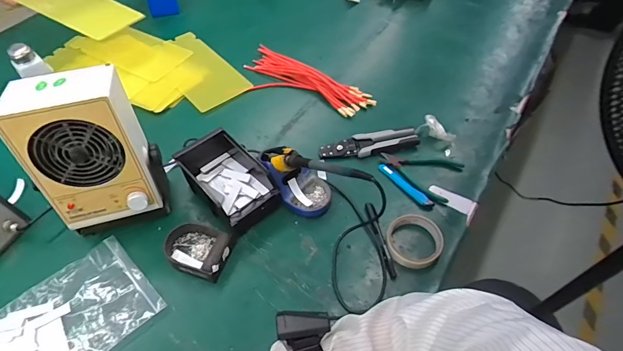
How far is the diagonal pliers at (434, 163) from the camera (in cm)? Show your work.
Edges: (380, 154), (460, 171)
Physical size across the view ≈ 15.9 cm
Size in the image = √((460 − 380)² + (171 − 154)²) = 82 px
Focal length ≈ 380 px
Depth = focal length × physical size ÷ size in the image = 380 × 15.9 ÷ 82 = 73.7 cm
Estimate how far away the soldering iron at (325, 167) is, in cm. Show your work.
Edges: (285, 157), (372, 182)
Physical size across the view ≈ 14.0 cm
Size in the image = √((372 − 285)² + (182 − 157)²) = 91 px
Depth = focal length × physical size ÷ size in the image = 380 × 14.0 ÷ 91 = 58.5 cm
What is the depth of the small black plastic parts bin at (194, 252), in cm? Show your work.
Edges: (166, 237), (227, 259)
Physical size across the view ≈ 10.5 cm
Size in the image = √((227 − 166)² + (259 − 237)²) = 65 px
Depth = focal length × physical size ÷ size in the image = 380 × 10.5 ÷ 65 = 61.4 cm
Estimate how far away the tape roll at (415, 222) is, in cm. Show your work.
Edges: (386, 241), (444, 241)
Physical size across the view ≈ 9.6 cm
Size in the image = 444 − 386 = 58 px
Depth = focal length × physical size ÷ size in the image = 380 × 9.6 ÷ 58 = 62.9 cm
